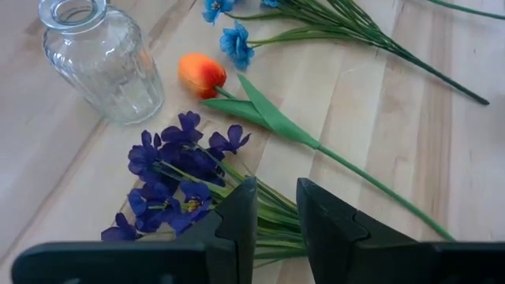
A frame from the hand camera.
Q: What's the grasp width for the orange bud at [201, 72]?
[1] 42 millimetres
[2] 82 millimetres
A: 1
